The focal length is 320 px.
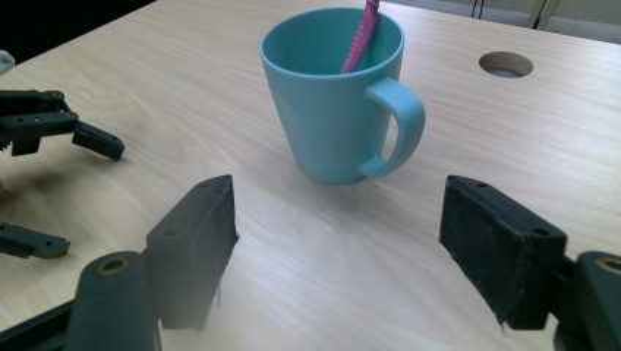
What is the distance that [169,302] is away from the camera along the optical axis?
0.228ft

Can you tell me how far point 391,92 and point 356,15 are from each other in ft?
0.275

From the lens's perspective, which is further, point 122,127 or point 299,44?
point 122,127

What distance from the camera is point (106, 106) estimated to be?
35.7 cm

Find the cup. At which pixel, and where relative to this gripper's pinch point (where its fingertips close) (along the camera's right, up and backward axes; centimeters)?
(333, 95), offset (0.4, 5.0, -6.1)

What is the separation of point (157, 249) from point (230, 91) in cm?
30.7

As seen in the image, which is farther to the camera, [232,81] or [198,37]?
[198,37]

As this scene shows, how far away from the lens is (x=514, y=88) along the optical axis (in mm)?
301

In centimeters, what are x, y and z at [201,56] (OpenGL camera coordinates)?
(-13.9, 15.3, -40.8)

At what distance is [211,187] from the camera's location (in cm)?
8.9

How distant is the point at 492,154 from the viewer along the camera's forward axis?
0.252m

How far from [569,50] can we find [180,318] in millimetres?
427

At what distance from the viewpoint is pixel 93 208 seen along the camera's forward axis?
0.258 meters

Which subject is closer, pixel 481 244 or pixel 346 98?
pixel 481 244

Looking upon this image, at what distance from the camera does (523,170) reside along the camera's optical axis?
0.239 meters

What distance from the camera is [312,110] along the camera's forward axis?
0.609 ft

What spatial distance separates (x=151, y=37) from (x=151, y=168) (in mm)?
282

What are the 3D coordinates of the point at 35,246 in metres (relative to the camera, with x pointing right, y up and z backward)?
(-0.180, -0.047, -0.207)
